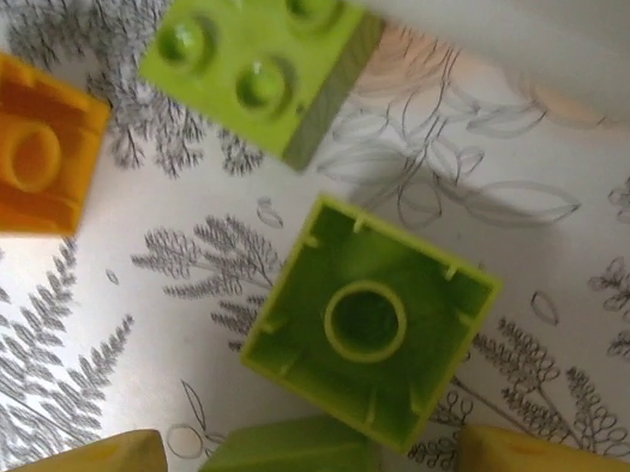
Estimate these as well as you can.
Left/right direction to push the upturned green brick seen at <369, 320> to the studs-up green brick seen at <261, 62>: left.
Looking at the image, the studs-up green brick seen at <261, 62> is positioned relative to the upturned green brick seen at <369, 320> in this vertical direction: up.
